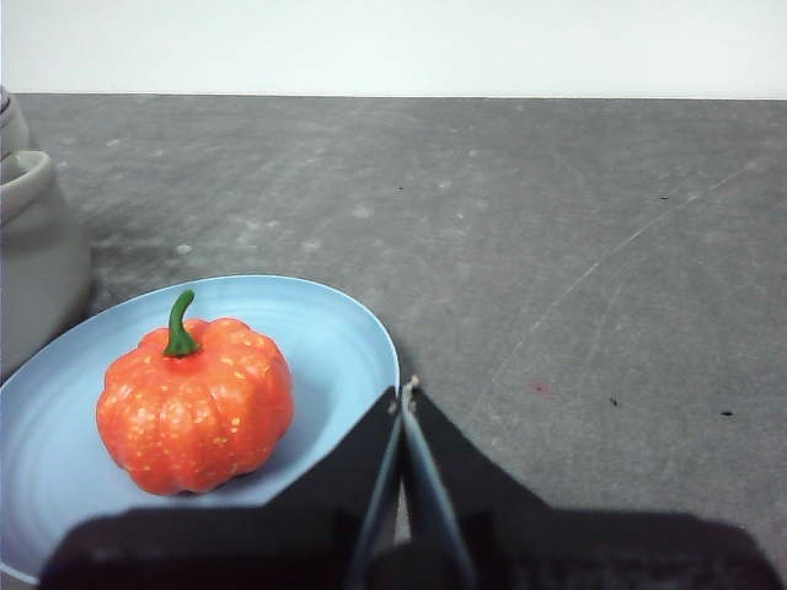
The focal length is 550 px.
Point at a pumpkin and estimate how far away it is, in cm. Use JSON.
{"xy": [196, 406], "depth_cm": 22.3}
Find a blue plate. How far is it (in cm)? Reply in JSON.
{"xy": [331, 339], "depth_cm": 32.6}
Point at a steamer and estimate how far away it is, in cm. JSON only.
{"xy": [35, 252], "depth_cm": 28.7}
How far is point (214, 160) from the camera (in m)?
0.59
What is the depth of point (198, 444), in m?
0.22
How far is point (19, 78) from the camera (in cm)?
86.6
